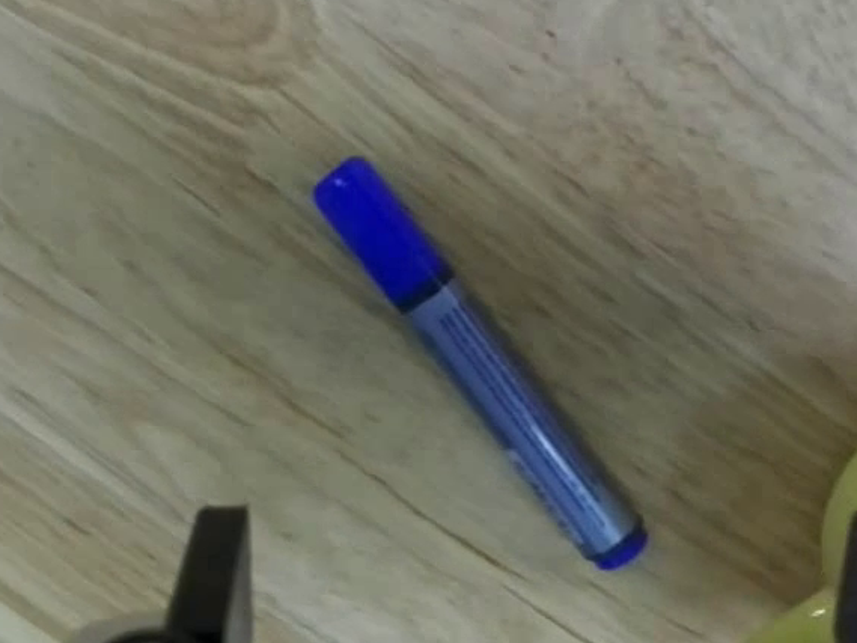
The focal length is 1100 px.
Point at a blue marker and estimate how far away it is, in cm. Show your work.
Pixel: (487, 366)
Opposite edges: (333, 169), (631, 561)
Size in the image = sqrt((631 - 333)^2 + (561 - 169)^2) = 492 px
Actual size ≈ 12.7 cm
Distance = focal length * actual size / size in the image = 1100 * 12.7 / 492 = 28.4 cm
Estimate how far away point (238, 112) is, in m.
0.285
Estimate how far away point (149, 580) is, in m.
0.334
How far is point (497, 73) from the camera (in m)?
0.273
